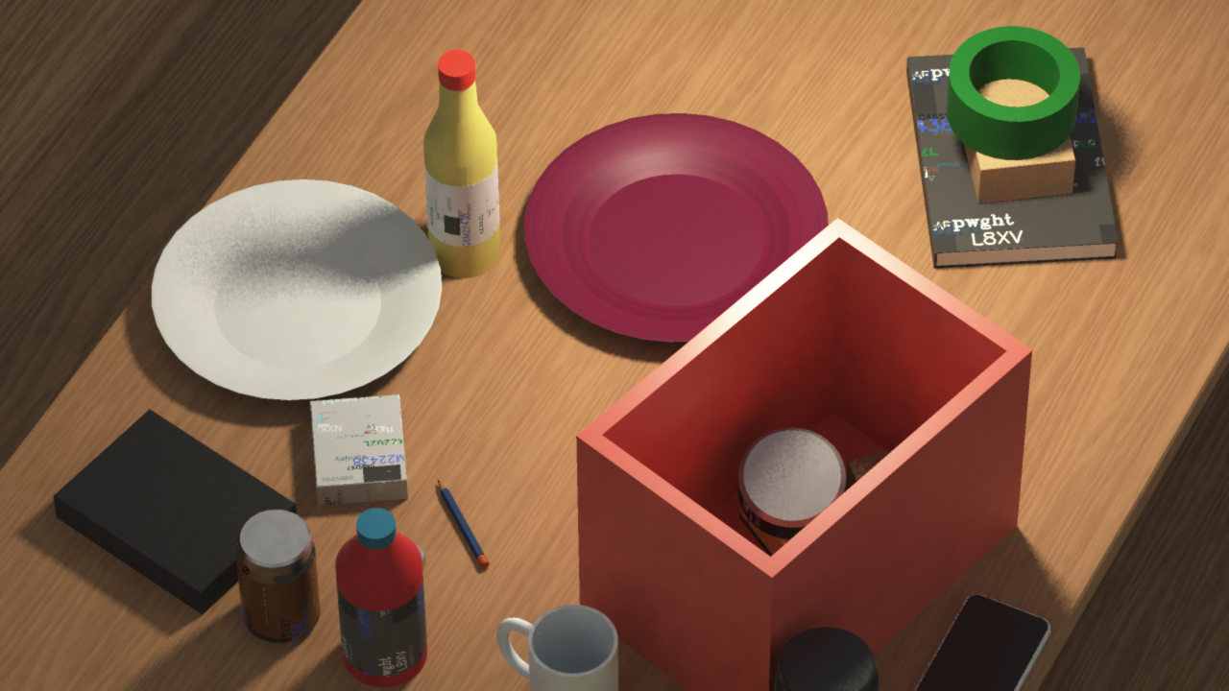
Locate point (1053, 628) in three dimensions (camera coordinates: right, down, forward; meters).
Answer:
(0.347, 0.223, 4.046)

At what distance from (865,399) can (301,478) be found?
46.1 centimetres

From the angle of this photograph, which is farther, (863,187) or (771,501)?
(863,187)

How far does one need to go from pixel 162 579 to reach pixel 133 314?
292mm

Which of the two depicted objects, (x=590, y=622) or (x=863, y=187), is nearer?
(x=590, y=622)

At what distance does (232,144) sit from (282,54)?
0.134 meters

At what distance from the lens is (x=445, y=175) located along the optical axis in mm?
4190

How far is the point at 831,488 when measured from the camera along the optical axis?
4.030m

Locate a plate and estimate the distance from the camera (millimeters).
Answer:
[667, 222], 4318 millimeters

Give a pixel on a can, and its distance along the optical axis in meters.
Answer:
(789,480), 4.034 meters

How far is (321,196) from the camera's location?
4318 mm

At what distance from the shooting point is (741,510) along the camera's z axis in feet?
13.457

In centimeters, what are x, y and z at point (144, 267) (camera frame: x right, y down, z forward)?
(-47.0, -7.8, 511.9)

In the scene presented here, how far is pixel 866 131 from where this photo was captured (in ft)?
14.396

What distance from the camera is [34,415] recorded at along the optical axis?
4.997 metres

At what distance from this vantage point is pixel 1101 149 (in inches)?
171.10

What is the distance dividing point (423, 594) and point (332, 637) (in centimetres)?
10.9

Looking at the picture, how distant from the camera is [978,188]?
429.5 centimetres

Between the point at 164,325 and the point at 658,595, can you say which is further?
the point at 164,325
